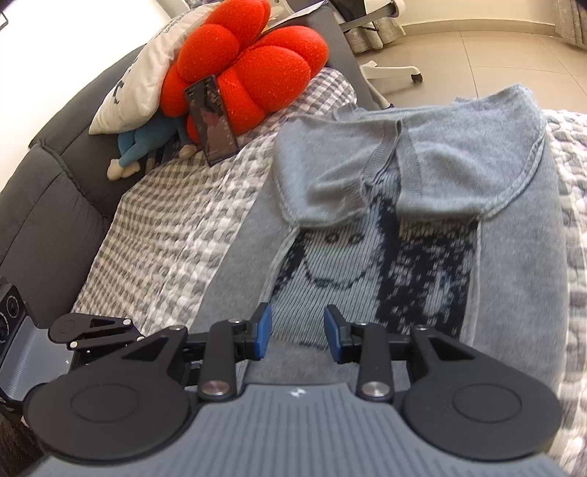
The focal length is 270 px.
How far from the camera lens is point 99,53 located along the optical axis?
0.671 meters

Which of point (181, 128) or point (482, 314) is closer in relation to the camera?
point (482, 314)

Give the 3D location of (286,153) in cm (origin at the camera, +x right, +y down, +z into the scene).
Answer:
(-1.1, -10.6, 30.9)

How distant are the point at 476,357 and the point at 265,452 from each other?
0.203 ft

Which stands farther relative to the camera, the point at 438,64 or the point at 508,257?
the point at 438,64

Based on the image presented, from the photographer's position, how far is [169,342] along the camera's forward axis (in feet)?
0.237

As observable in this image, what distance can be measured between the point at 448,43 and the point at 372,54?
1.705 feet

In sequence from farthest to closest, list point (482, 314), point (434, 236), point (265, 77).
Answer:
point (265, 77)
point (434, 236)
point (482, 314)

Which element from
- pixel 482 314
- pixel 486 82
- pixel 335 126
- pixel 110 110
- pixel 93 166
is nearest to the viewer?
pixel 482 314

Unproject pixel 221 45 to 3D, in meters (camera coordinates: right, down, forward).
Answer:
(-0.136, -0.364, 0.390)

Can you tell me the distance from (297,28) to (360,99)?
1.122 ft

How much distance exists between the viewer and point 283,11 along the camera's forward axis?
2.109 ft

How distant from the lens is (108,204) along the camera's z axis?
2.132 feet

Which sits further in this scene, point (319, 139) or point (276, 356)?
point (319, 139)

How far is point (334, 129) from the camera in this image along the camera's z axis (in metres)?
0.308

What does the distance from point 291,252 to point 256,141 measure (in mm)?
247

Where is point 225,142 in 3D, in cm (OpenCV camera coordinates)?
(-12.2, -17.5, 43.9)

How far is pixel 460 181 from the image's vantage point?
0.590ft

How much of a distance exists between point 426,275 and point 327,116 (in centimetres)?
28.1

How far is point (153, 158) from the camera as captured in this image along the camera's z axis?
679mm

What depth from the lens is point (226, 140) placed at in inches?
17.18

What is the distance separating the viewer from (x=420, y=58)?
3.764ft

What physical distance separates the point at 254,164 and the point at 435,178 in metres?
0.250
